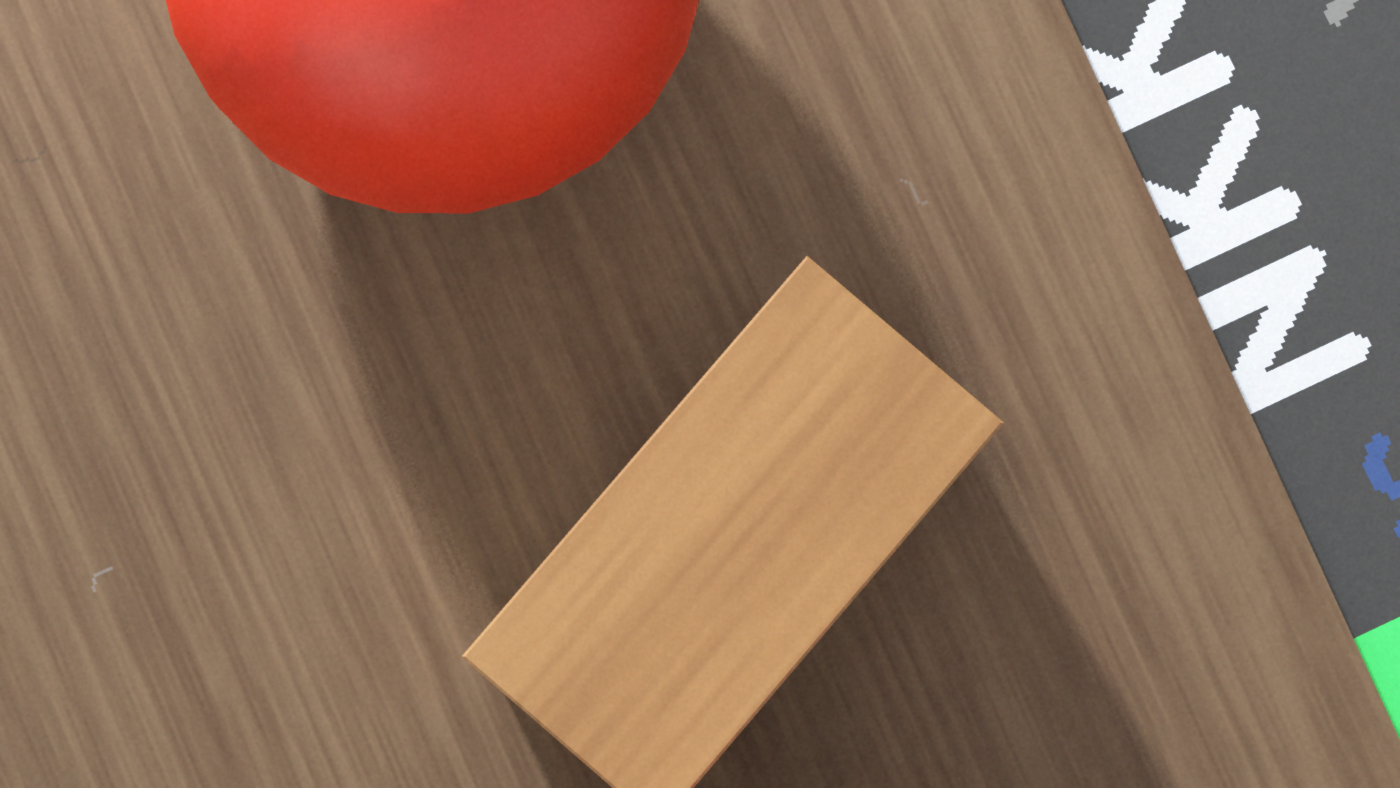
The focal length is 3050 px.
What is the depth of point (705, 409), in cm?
35.3
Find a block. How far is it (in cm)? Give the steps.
Pixel: (733, 538)
Opposite edges: (560, 742), (906, 340)
Span in the image = sqrt((906 - 560)**2 + (742 - 340)**2) = 530 px
Actual span ~ 6.1 cm
Distance = focal length * actual span / span in the image = 3050 * 6.1 / 530 = 35.1 cm
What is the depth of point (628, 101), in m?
0.363
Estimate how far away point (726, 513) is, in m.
0.352
